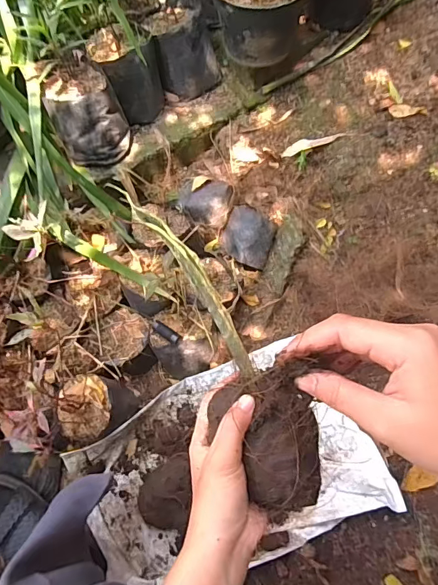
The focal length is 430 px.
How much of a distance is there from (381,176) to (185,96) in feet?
1.389

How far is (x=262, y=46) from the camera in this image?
0.775 metres

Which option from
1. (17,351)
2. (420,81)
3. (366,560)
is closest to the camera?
(366,560)

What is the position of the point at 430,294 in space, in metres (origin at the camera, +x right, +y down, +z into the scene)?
(0.353, 0.004, 0.720)

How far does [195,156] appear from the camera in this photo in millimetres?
920

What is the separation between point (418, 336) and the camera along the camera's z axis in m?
0.220

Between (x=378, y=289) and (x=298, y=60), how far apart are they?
0.502 m

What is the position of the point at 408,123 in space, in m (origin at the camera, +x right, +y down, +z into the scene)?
(0.361, -0.320, 0.830)

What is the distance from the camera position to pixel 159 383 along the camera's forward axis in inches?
32.27

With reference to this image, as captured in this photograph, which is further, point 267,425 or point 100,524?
point 100,524

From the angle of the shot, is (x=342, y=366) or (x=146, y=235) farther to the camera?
(x=146, y=235)

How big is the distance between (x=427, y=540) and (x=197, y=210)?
0.680 meters

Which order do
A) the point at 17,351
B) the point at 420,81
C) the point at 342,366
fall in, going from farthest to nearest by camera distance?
the point at 420,81 → the point at 17,351 → the point at 342,366

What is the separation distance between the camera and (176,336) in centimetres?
74.3

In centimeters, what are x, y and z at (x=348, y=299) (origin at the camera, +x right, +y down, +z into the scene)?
(22.5, 1.3, 74.5)

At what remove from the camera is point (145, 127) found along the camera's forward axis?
2.857 ft

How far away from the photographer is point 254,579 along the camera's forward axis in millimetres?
695

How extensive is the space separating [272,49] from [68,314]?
2.016ft

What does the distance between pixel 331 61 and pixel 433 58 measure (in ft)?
0.673

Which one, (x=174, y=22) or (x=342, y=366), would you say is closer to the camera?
(x=342, y=366)

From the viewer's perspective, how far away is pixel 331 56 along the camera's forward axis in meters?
0.879

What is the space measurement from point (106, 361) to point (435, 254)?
2.043 ft

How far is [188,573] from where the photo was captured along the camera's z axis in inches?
11.15
